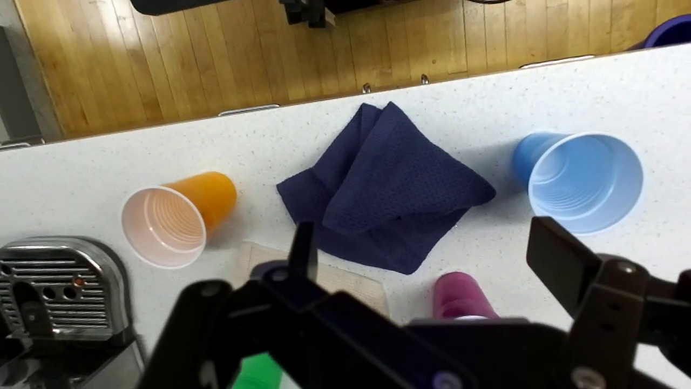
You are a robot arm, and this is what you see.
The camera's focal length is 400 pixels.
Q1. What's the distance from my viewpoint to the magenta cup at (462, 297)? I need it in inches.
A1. It's about 17.4 in away.

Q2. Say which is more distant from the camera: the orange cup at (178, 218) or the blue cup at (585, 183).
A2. The orange cup is the farther one.

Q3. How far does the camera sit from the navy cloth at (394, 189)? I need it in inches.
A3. It's roughly 16.5 in from the lens.

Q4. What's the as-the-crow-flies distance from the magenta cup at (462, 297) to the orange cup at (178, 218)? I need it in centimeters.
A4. Roughly 33.8 cm in a straight line.

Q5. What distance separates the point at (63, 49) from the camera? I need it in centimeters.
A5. Depth: 136.9 cm.

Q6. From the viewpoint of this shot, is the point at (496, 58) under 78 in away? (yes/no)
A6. Yes

